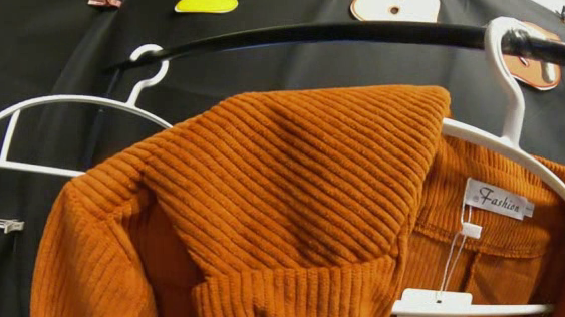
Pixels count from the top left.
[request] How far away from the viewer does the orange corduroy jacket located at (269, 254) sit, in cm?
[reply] approximately 9.1 cm
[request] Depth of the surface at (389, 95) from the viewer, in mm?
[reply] approximately 114 mm
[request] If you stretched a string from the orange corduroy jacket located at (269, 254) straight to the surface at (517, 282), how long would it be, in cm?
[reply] approximately 16.2 cm
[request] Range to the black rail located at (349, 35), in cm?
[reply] approximately 20.2 cm
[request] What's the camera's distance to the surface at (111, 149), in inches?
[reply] approximately 27.8 in
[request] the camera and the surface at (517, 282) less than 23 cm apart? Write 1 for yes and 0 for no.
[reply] 1
